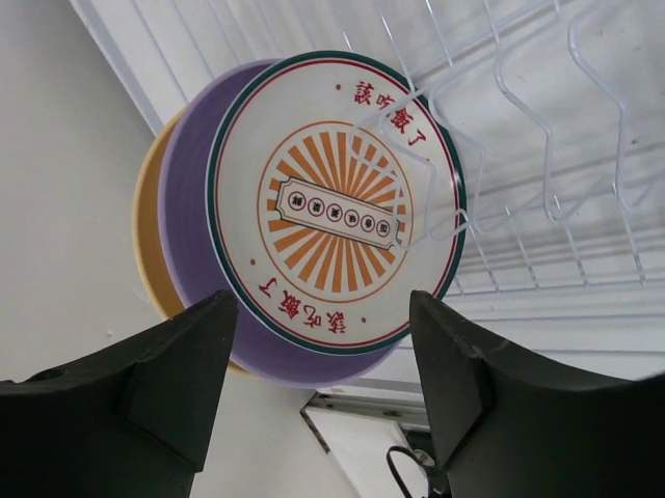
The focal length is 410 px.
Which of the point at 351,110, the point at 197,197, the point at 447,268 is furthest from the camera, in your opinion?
the point at 447,268

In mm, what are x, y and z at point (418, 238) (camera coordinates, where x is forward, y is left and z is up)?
(282, -57, 12)

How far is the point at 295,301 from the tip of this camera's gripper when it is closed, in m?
0.086

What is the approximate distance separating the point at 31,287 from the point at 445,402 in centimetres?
52.6

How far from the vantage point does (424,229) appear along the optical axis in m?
0.284

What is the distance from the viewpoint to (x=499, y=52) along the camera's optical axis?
0.243 meters

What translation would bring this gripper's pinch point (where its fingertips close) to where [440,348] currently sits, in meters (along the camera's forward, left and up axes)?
(-0.043, -0.033, -0.008)

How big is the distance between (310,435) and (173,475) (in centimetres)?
63.6

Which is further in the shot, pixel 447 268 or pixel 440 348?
pixel 447 268

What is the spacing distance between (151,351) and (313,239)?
0.158 metres

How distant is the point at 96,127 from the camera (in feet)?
1.824

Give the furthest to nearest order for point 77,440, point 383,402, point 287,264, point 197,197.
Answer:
point 383,402 > point 287,264 > point 197,197 > point 77,440

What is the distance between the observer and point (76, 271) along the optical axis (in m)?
0.500

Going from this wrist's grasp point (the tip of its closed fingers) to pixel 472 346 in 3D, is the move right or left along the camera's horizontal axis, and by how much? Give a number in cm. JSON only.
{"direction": "right", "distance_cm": 3.7}

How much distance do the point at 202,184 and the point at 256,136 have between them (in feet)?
0.134

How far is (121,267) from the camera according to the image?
536 millimetres

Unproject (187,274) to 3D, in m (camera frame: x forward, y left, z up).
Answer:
(0.194, 0.071, -0.009)

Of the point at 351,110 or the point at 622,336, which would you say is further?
the point at 622,336

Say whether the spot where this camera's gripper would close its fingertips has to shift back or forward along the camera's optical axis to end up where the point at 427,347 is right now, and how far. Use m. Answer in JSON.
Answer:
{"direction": "back", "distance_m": 0.030}

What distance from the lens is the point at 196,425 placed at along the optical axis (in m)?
0.108

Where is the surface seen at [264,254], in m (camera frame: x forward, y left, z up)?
(0.225, 0.039, 0.000)

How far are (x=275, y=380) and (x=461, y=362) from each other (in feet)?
0.483

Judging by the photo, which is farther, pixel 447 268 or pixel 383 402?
pixel 383 402

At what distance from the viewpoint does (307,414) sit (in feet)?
2.184

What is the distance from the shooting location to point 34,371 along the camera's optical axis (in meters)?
0.450

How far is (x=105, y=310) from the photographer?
20.16 inches

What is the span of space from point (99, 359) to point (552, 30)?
0.265 metres
